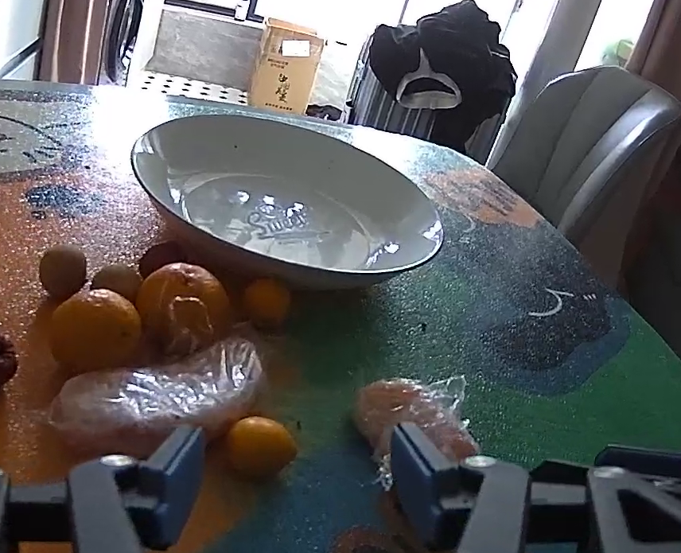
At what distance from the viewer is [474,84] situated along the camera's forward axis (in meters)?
1.566

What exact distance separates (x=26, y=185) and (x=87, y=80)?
1.167m

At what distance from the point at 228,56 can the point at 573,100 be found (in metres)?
1.961

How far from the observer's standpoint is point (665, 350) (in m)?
0.434

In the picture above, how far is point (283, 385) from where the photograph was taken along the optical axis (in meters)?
0.273

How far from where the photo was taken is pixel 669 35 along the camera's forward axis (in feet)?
4.353

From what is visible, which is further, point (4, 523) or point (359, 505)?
point (359, 505)

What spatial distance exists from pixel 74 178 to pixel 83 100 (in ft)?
0.526

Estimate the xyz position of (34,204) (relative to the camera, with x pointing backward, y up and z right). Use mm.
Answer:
(-328, 45, -187)

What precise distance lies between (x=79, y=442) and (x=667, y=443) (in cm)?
33.7

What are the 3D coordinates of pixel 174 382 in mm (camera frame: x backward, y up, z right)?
(-224, -41, -65)

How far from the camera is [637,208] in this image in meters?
1.666

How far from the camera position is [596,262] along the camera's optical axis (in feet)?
5.384

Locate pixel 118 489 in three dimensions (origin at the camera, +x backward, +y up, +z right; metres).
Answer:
(-0.087, -0.035, -0.036)

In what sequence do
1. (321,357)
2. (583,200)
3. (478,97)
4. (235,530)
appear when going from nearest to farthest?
(235,530), (321,357), (583,200), (478,97)

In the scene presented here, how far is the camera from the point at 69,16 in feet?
3.759

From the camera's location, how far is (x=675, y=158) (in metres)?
1.678

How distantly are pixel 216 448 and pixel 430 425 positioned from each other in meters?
0.090

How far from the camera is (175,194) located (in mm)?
362

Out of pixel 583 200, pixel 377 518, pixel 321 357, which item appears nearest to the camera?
pixel 377 518

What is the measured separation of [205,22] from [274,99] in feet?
1.805

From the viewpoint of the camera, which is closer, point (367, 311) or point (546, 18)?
point (367, 311)
